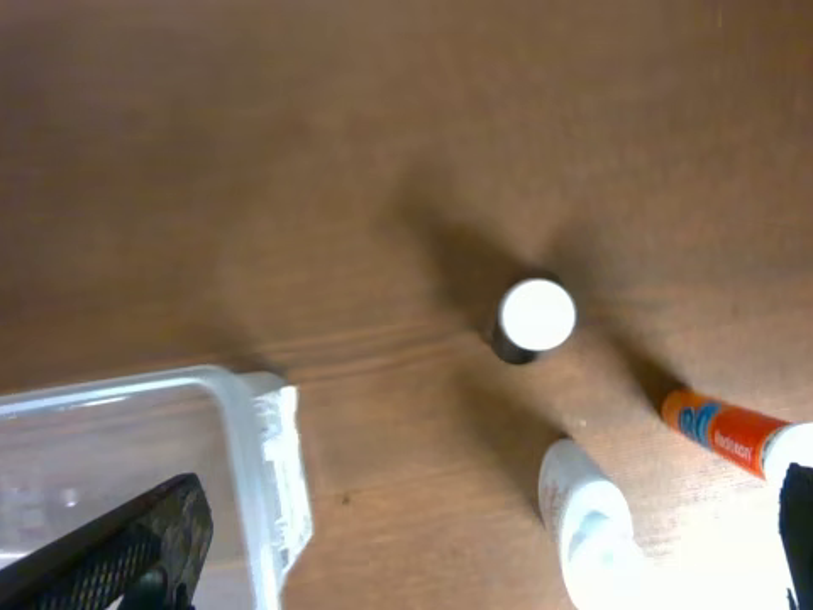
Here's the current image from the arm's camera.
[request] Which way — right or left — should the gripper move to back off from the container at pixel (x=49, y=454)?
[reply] right
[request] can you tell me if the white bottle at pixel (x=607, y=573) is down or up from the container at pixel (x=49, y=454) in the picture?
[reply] down
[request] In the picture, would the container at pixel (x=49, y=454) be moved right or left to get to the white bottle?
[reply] right
